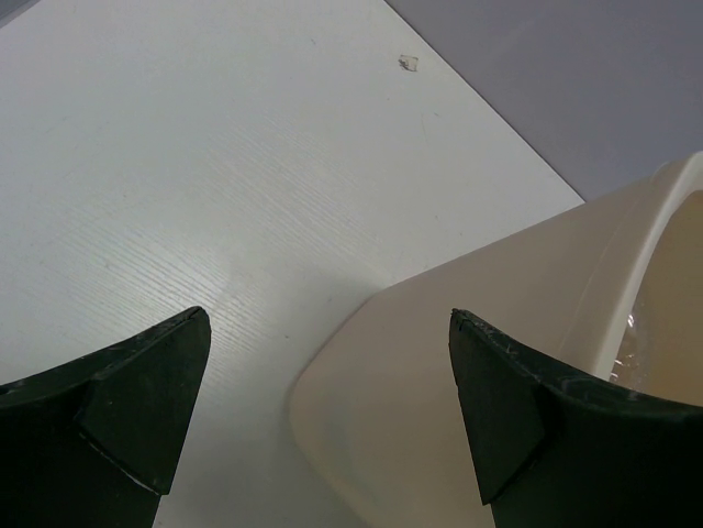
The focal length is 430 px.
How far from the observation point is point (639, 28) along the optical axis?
0.42 m

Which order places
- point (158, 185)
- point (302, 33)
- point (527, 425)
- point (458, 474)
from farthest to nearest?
point (302, 33)
point (158, 185)
point (458, 474)
point (527, 425)

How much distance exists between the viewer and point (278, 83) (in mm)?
412

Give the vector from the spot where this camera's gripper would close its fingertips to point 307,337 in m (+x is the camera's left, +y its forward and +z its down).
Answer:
(0.025, 0.219, 0.042)

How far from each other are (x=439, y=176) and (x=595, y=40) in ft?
0.69

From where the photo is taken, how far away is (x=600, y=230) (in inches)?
7.15

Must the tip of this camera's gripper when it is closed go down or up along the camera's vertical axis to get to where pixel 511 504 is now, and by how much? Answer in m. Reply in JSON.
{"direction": "down", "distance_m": 0.035}

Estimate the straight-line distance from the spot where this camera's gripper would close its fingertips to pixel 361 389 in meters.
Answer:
0.12

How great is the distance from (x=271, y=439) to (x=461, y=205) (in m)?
0.32

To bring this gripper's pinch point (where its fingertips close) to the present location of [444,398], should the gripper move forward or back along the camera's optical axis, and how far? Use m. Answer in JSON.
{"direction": "forward", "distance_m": 0.044}

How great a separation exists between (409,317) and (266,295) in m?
0.13

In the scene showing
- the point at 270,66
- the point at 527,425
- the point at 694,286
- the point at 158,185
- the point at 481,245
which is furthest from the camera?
the point at 481,245

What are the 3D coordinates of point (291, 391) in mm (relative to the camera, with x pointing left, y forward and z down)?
(41, 345, 98)

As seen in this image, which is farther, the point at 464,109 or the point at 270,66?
the point at 464,109

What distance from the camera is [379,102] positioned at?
0.47m

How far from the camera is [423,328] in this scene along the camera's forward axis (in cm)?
24.9

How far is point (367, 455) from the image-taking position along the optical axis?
0.23 meters

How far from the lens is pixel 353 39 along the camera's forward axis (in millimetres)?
470

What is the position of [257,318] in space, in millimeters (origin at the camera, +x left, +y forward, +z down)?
(70, 352, 41)

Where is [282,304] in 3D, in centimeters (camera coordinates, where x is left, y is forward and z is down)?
(5.1, 36.4, 3.0)

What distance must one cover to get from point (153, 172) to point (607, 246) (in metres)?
0.31

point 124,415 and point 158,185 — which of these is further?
point 158,185

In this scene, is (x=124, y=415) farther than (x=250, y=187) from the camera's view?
No

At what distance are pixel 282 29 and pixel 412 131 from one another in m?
0.17

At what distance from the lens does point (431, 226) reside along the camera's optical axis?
463 mm

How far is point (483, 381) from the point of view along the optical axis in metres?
0.11

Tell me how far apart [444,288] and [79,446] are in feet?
0.72
